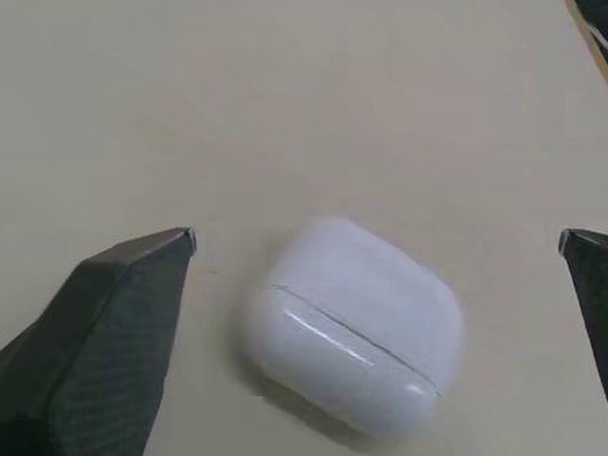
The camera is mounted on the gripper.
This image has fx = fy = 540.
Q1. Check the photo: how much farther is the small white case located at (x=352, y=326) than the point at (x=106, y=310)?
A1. 4.8 cm.

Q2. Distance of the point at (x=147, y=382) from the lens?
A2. 7.9 cm.

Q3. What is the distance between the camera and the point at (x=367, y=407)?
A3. 11.4 cm.

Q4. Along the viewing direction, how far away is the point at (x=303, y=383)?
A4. 11.5 cm.

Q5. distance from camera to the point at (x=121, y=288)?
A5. 7.2 cm.

